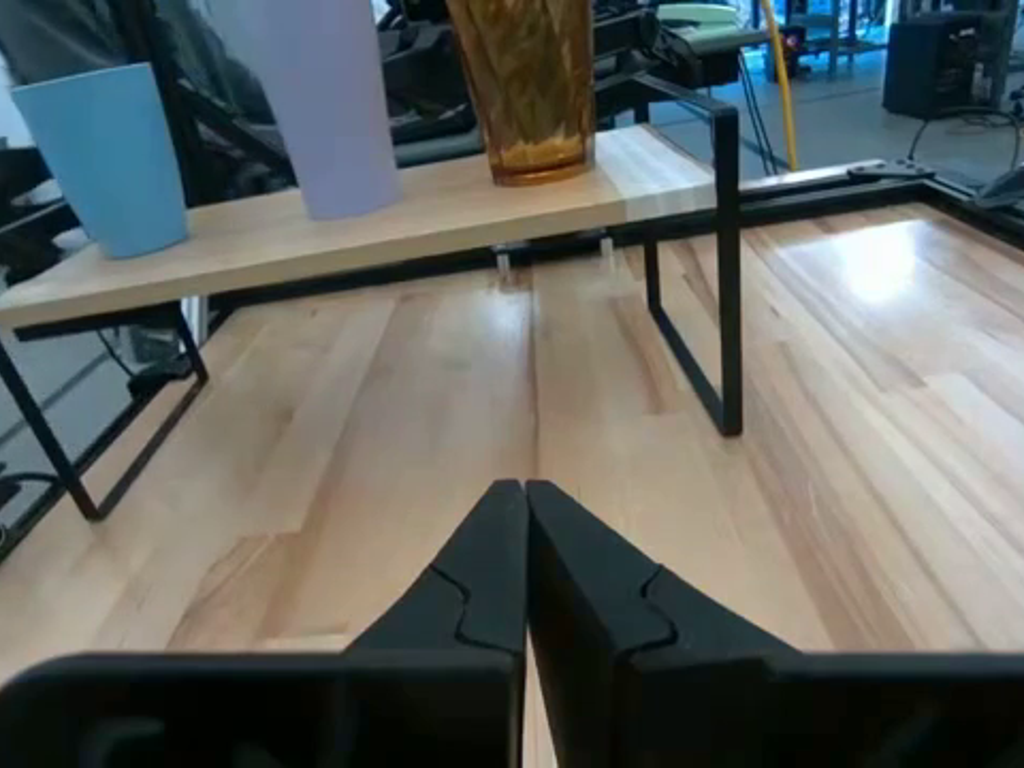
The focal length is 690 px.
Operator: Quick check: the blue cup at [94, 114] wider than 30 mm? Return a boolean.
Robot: True
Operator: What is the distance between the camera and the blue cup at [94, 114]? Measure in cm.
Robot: 37.3
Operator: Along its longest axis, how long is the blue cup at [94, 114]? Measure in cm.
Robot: 9.9
